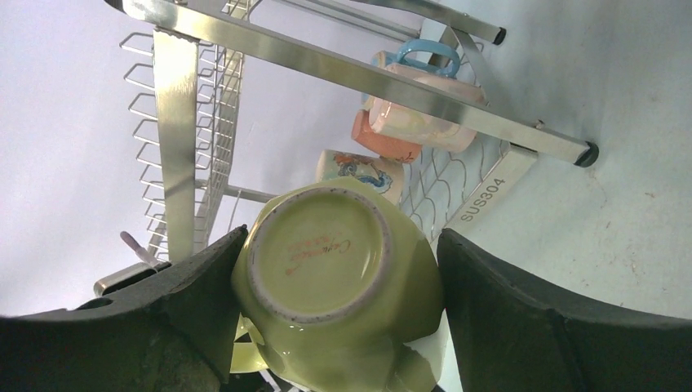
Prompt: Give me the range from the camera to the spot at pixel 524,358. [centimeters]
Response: 7.9 centimeters.

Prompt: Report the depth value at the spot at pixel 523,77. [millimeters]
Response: 432 millimeters.

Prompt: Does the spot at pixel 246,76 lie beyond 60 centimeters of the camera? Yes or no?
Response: Yes.

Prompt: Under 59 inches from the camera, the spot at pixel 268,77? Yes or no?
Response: Yes.

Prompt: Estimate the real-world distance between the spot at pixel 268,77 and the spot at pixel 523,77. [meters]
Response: 0.565 meters.

